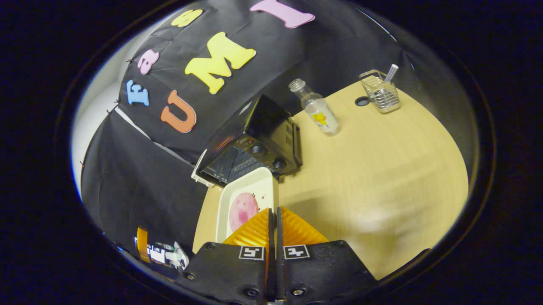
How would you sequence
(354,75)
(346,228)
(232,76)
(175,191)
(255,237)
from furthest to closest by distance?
1. (175,191)
2. (232,76)
3. (354,75)
4. (346,228)
5. (255,237)

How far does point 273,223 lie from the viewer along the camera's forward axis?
116mm

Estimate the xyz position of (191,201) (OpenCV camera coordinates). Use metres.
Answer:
(-0.762, 0.490, 1.049)

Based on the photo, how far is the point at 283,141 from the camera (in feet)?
1.14

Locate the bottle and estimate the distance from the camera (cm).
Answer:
[316,107], 30.2 cm

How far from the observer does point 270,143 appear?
30.1 centimetres

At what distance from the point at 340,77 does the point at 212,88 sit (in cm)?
65.1

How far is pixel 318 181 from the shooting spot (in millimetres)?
313

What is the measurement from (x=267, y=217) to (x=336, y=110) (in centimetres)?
44.4

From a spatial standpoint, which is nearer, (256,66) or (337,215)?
(337,215)

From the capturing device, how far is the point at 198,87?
1.906ft

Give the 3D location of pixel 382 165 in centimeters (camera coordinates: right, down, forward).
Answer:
(22.7, 2.4, 21.2)

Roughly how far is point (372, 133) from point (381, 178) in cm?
13.8

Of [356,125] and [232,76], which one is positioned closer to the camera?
[356,125]

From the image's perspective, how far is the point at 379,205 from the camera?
0.18 meters

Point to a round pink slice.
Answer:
[244,210]

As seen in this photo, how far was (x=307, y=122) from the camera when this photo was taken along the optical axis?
485 millimetres

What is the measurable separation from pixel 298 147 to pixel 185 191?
1188 millimetres

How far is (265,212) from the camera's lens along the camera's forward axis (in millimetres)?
131
